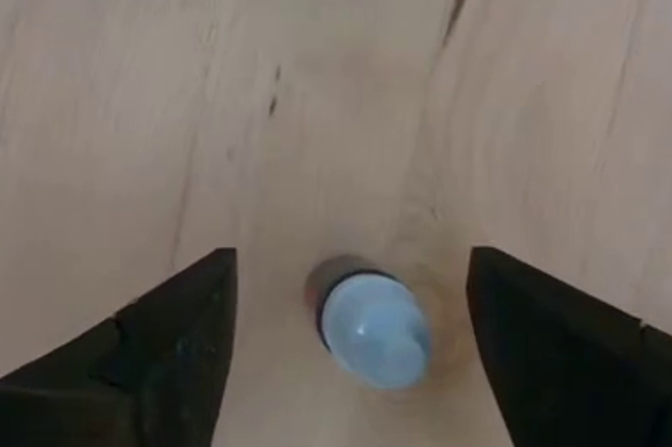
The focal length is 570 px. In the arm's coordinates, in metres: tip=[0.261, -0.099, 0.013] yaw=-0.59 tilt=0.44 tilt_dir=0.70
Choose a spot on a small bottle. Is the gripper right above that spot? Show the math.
Small bottle: pixel (372, 322)
Going straight down, the gripper lands at: (318, 266)
Offset right in the picture ≈ 0.006 m
Offset up in the picture ≈ -0.008 m
Picture right, in the arm's axes = (cos(yaw), sin(yaw)) = (cos(-0.59), sin(-0.59)) = (0.831, -0.556)
Picture up, in the arm's axes = (-sin(yaw), cos(yaw)) = (0.556, 0.831)
Move = offset right × picture right + offset up × picture up = 0.006 × (0.831, -0.556) + (-0.008) × (0.556, 0.831) = (0.001, -0.010) m
Goal = tip + move = (0.261, -0.099) + (0.001, -0.010) = (0.262, -0.109) m
Distance to move = √(0.001² + (-0.010)²) = 0.010 m
Lined up (within 0.02 m)? 0.010 < 0.02, so yes
